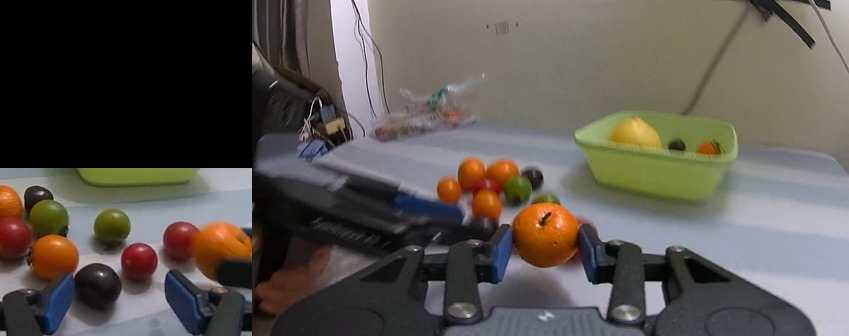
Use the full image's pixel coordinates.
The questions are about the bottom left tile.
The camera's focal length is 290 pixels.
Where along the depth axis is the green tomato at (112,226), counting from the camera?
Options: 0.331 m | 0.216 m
0.216 m

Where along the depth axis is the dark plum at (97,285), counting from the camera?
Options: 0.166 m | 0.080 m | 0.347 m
0.166 m

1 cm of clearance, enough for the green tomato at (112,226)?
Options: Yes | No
No

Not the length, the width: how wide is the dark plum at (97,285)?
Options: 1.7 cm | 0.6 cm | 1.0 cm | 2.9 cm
2.9 cm

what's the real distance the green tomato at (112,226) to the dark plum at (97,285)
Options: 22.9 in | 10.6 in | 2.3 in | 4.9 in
2.3 in

